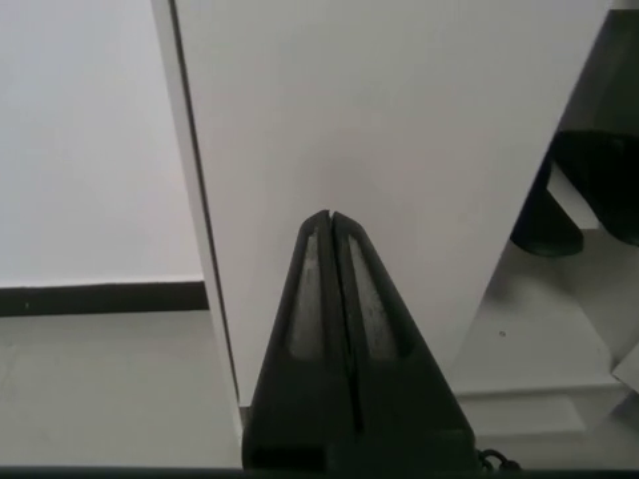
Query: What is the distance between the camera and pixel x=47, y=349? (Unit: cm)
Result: It's roughly 75.8 cm from the lens.
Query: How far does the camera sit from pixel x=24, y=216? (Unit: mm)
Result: About 676 mm.
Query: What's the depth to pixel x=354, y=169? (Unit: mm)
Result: Its depth is about 328 mm.
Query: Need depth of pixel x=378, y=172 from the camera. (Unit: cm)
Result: Close to 33.2 cm.
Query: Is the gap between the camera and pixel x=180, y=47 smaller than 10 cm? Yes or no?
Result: no
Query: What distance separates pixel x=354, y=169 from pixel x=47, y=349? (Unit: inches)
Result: Around 28.5 in.
